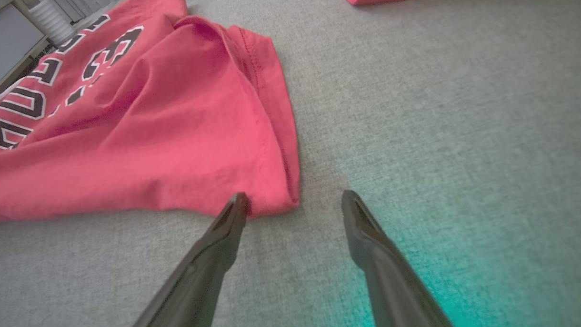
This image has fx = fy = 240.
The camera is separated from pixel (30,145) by 0.148 m.
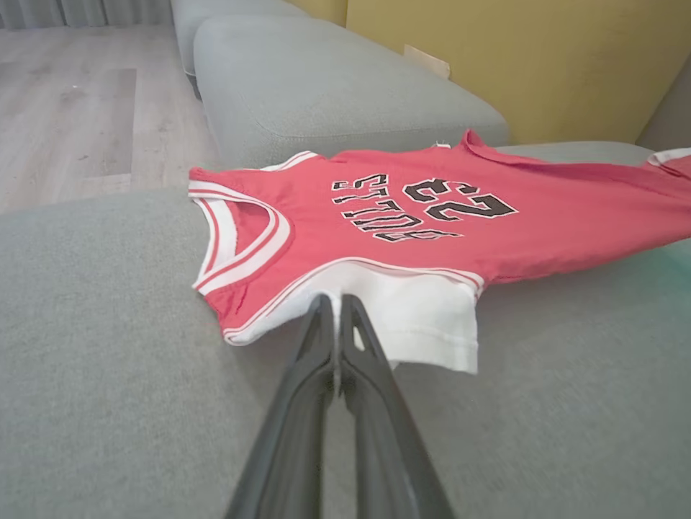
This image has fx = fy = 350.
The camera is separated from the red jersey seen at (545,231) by 0.298 m.
